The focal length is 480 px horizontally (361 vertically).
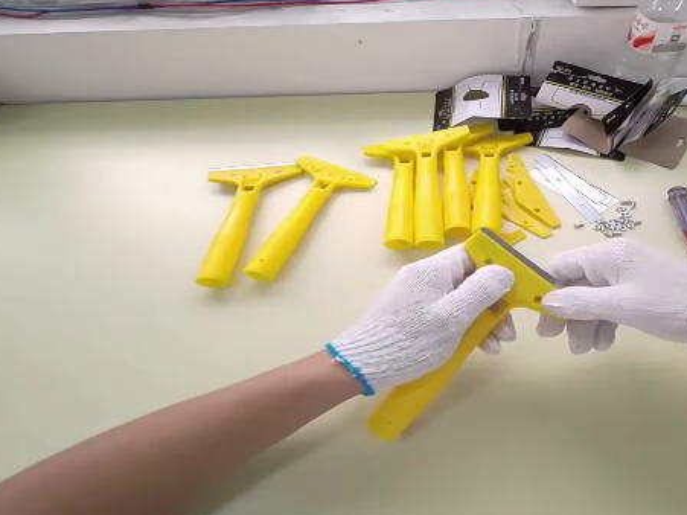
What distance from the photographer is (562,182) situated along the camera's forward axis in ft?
1.550

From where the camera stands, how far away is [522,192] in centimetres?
47.4

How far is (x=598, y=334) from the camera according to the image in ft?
1.104

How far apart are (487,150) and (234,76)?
1.169 feet

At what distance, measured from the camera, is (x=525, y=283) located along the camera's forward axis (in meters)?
0.334

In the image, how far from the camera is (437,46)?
507 millimetres

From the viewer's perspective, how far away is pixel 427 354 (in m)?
0.322

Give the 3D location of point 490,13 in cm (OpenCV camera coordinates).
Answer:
(15.9, -36.2, 46.8)

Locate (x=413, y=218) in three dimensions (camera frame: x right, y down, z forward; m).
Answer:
(0.066, -0.048, 0.463)

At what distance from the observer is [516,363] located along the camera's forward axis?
1.336ft

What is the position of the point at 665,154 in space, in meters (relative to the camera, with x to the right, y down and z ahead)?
(0.358, -0.146, 0.469)

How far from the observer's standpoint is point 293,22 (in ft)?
1.652

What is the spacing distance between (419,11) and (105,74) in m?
0.422

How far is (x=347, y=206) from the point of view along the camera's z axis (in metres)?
0.521
